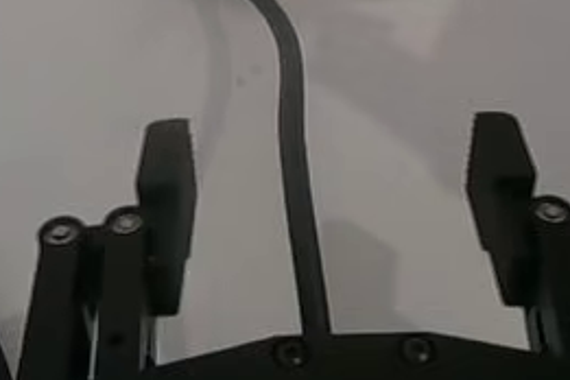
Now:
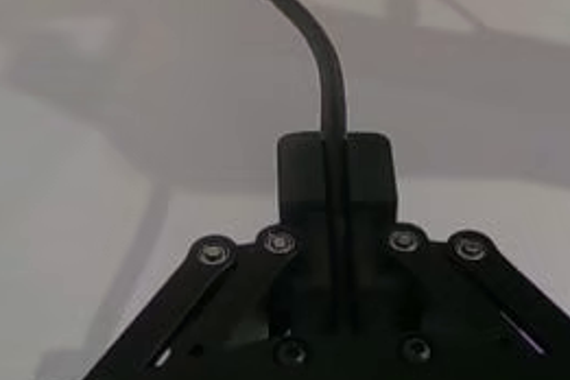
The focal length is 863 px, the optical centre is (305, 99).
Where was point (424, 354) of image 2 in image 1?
on the gripper
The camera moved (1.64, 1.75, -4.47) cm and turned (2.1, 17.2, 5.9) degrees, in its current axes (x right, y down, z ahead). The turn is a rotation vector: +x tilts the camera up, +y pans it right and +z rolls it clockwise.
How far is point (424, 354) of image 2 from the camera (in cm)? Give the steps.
In image 1: it moves with the camera, so can't triangulate
Depth ~ 11.8 cm
